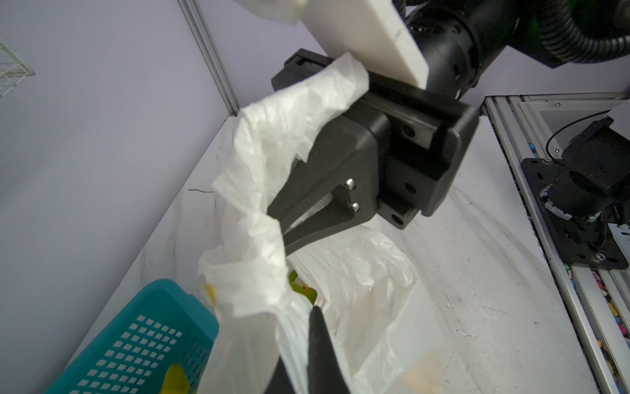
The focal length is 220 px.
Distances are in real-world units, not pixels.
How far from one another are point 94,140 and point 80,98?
62 mm

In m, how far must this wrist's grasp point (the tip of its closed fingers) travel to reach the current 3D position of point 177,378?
0.249

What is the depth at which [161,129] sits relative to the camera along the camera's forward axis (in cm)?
50.2

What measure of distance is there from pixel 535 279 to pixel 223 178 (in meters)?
0.452

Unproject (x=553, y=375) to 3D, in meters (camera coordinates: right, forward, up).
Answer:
(0.292, 0.264, -0.202)

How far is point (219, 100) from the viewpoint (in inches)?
26.78

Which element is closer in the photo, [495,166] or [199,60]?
[495,166]

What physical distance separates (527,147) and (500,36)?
1.577ft

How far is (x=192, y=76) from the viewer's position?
1.891 feet

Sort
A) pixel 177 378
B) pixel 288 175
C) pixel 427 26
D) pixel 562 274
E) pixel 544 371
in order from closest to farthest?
pixel 288 175 < pixel 427 26 < pixel 177 378 < pixel 544 371 < pixel 562 274

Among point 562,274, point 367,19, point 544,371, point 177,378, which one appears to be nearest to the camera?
point 367,19

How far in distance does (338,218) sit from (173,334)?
1.121 feet

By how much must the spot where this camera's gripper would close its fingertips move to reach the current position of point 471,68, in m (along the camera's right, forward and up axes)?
(0.091, 0.029, 0.116)

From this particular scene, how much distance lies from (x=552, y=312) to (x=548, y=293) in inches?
0.98

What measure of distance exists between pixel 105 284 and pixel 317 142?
52.7cm

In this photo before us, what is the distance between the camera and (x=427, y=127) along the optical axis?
0.085 m

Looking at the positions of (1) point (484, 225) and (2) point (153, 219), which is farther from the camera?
(2) point (153, 219)

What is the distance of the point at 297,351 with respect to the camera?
0.228ft

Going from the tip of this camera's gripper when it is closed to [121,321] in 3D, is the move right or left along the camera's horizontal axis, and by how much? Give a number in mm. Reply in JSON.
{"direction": "left", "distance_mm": 227}

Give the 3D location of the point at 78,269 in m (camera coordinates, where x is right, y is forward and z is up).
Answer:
(-0.387, 0.370, -0.118)

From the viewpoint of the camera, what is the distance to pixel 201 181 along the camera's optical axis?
0.544 m

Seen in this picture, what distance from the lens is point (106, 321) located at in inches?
14.86

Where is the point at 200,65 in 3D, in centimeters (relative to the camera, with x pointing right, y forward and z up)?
(-29.3, 59.8, 32.5)

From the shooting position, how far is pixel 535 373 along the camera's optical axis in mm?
267

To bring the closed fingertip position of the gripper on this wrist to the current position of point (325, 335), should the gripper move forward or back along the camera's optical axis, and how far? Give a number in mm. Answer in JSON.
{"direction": "back", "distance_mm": 18}

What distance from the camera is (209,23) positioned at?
1.844 ft
